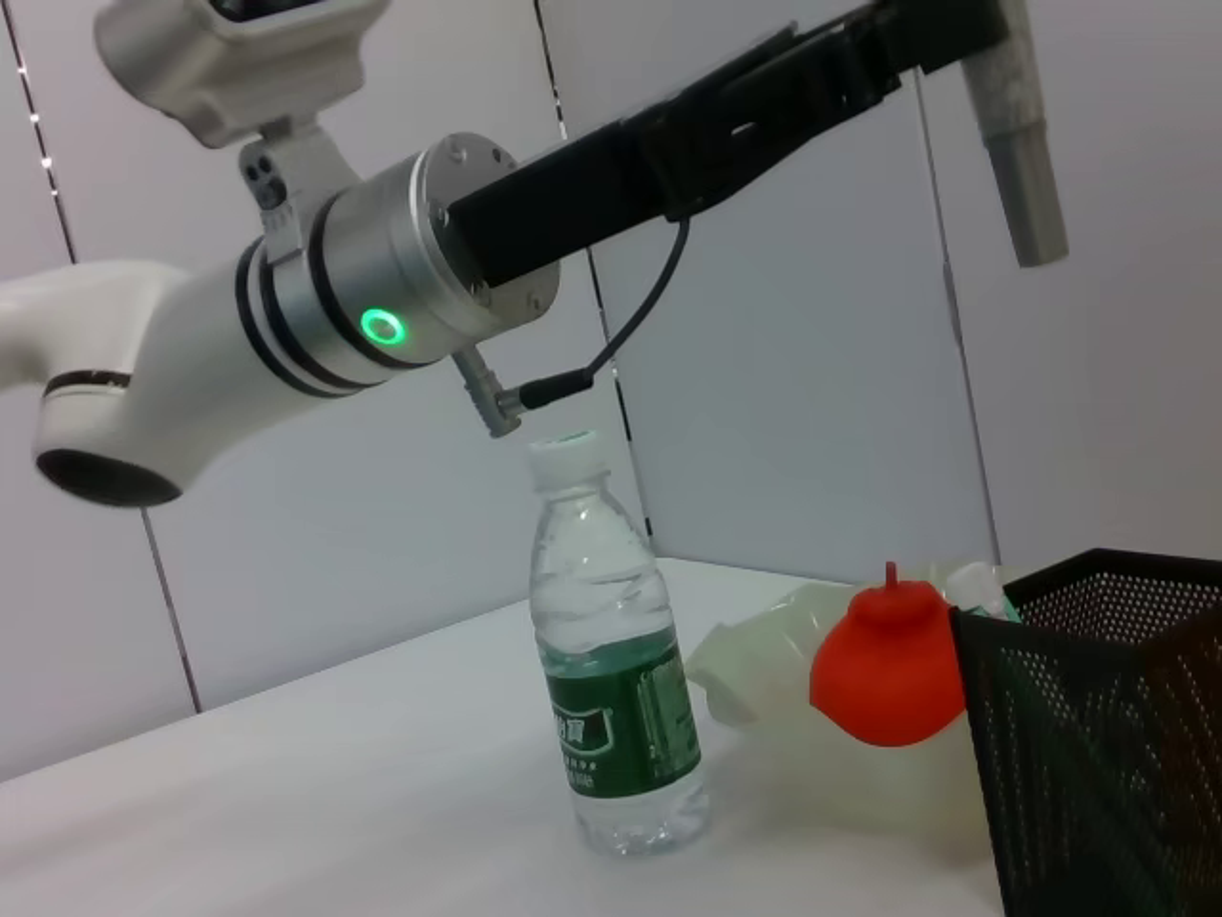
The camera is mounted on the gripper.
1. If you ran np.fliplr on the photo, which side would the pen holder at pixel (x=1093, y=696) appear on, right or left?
left
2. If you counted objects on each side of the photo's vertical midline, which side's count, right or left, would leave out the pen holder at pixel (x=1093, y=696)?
left
